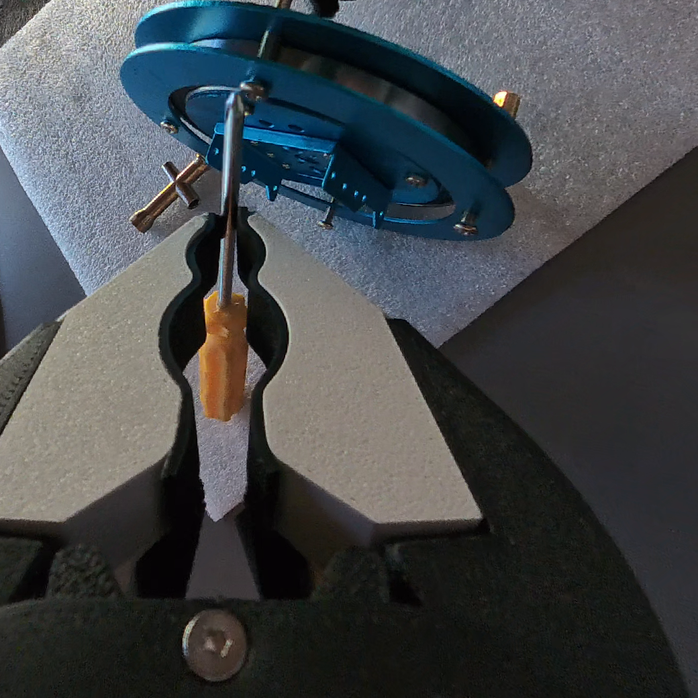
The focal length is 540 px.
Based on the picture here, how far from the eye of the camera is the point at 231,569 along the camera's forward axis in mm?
228

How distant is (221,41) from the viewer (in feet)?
0.362

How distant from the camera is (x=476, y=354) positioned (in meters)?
0.209

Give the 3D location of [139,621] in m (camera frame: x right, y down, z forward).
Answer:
(-0.021, 0.026, 0.053)

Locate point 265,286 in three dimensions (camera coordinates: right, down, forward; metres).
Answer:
(-0.017, -0.012, 0.102)

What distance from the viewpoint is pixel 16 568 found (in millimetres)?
58

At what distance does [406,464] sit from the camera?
0.077 m

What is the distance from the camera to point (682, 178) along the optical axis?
0.642 ft

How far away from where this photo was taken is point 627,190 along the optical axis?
0.198 m

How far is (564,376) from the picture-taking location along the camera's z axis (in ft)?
0.664

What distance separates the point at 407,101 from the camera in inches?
4.61

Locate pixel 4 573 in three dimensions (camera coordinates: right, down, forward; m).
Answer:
(-0.038, 0.025, 0.057)
